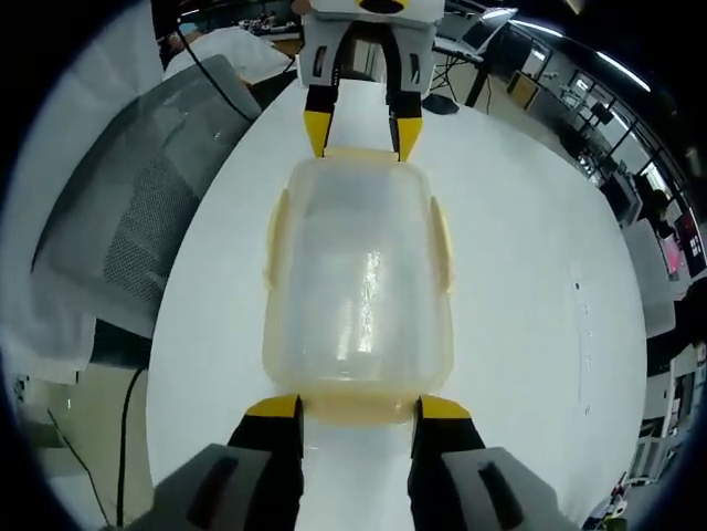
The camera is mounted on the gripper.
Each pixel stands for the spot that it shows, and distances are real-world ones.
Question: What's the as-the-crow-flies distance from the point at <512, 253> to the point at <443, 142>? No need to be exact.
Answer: about 0.23 m

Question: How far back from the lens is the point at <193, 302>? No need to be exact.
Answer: about 0.20 m

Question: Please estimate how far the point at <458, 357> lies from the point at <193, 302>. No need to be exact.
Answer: about 0.28 m

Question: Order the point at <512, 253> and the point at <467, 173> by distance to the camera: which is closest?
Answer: the point at <512, 253>

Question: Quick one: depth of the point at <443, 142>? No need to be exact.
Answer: about 0.34 m

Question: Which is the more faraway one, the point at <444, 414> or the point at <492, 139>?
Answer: the point at <492, 139>

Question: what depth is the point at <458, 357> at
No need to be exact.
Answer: about 0.21 m

